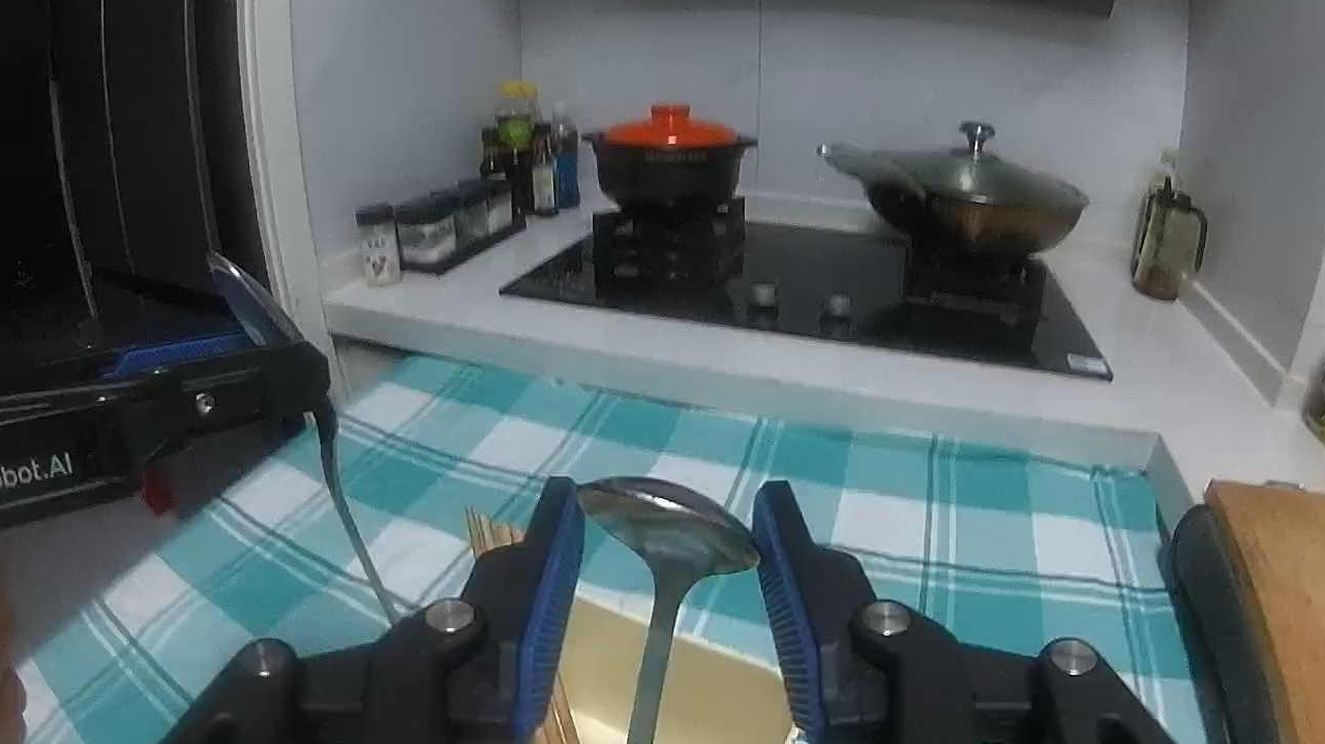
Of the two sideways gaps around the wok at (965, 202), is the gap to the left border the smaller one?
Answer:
No.
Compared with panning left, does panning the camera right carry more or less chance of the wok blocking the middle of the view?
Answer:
More.
